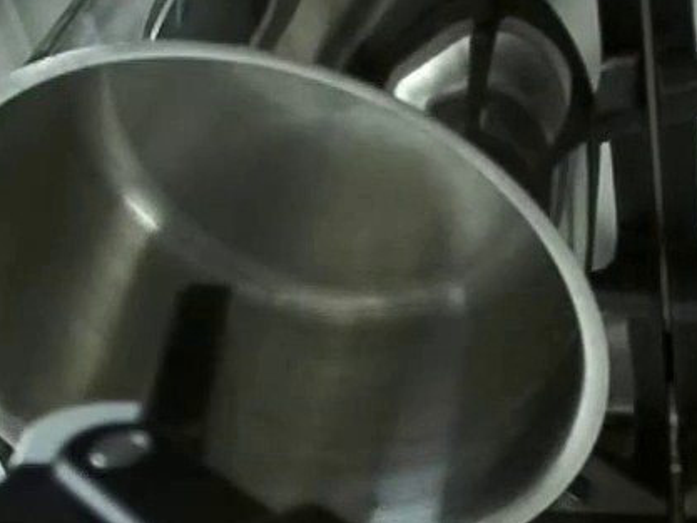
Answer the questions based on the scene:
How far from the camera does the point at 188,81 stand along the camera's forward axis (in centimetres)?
37.5

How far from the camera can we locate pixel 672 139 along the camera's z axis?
1.283 ft

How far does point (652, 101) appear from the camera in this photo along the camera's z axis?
14.04 inches

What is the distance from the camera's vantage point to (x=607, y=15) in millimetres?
365

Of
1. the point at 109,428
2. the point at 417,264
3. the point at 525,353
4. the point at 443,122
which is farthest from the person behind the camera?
the point at 417,264

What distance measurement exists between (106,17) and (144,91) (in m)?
0.085

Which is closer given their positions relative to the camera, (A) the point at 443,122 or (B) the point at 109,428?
(B) the point at 109,428

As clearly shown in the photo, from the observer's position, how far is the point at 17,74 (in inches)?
10.08

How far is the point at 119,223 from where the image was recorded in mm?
391

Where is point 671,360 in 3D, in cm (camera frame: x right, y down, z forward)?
(11.6, 3.5, 44.7)

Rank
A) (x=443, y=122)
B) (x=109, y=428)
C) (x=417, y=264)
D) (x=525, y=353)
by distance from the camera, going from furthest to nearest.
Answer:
(x=417, y=264)
(x=525, y=353)
(x=443, y=122)
(x=109, y=428)

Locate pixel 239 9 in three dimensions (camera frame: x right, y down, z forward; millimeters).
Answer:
(-25, -58, 278)

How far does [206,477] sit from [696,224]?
0.324 metres

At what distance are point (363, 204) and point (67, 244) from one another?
0.096 meters

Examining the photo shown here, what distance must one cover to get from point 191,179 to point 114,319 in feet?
0.172

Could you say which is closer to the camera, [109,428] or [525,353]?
[109,428]

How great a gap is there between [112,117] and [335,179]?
0.241 ft

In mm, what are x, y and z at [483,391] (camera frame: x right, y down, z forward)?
(39, 37, 357)

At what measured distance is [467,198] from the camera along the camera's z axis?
388mm

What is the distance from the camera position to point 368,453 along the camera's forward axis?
1.205 ft

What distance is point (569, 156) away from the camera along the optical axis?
0.303 meters

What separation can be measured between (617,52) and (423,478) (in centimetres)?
14.0
